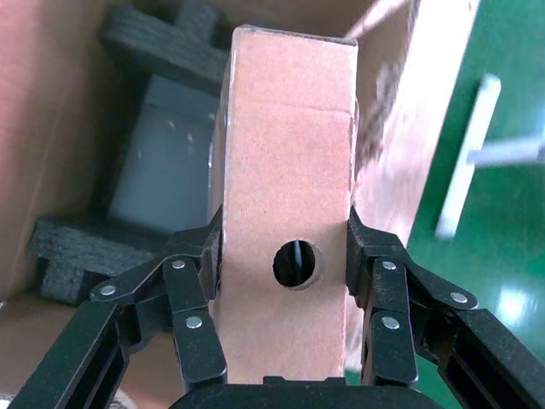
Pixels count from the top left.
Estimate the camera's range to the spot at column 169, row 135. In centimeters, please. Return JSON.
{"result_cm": 52.4}
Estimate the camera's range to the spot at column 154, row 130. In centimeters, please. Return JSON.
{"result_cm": 51.9}
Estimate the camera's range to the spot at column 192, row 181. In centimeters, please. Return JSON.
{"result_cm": 53.2}
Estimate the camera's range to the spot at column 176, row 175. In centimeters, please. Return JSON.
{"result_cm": 53.1}
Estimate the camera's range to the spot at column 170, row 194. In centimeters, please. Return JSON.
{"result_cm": 53.2}
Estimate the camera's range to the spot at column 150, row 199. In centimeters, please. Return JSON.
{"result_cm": 52.7}
